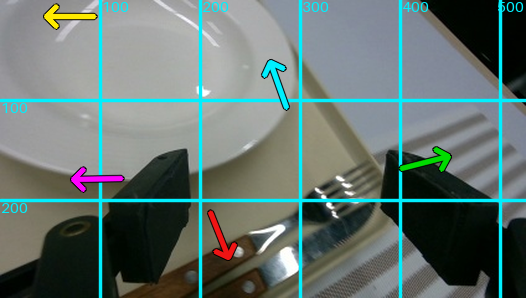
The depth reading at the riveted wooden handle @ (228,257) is 147 millimeters.
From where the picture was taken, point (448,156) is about 264 millimeters away.
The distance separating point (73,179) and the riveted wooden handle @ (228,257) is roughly 98 millimeters.
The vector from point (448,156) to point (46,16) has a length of 369 millimeters.
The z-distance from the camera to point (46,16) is 203 millimeters.
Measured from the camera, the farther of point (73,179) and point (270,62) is point (270,62).
